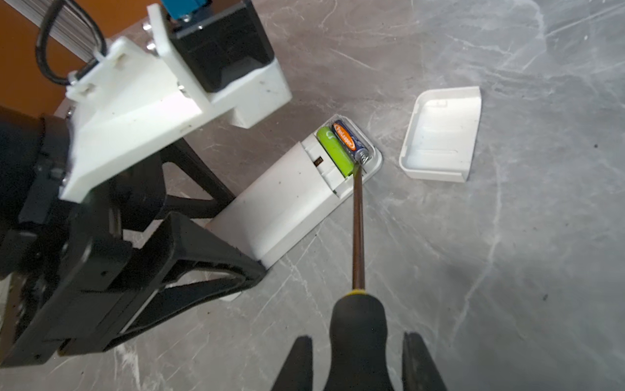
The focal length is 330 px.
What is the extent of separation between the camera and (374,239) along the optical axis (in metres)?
0.183

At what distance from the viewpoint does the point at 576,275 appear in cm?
12.5

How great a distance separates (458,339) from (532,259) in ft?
0.150

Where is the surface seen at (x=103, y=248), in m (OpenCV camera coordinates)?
(-0.069, 0.016, 0.124)

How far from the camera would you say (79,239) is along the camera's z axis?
0.127 meters

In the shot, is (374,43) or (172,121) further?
(374,43)

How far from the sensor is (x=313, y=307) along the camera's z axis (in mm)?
187

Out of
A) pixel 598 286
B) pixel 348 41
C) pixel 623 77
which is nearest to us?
pixel 598 286

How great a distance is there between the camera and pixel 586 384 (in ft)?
0.366

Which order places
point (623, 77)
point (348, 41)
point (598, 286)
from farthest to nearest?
point (348, 41), point (623, 77), point (598, 286)

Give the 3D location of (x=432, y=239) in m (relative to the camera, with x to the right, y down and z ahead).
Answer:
(0.062, 0.021, 0.165)

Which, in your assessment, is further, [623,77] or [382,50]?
[382,50]

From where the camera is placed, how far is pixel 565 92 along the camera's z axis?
156 millimetres

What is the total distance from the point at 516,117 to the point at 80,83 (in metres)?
0.196

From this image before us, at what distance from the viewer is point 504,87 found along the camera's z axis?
0.581 ft

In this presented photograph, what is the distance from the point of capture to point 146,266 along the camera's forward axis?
0.147m

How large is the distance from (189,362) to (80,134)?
5.52 inches

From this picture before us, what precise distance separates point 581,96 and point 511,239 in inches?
3.24

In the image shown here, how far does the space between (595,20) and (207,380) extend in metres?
0.293

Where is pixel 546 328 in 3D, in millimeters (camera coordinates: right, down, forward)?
(93, 49, 124)

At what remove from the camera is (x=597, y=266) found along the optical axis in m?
0.122
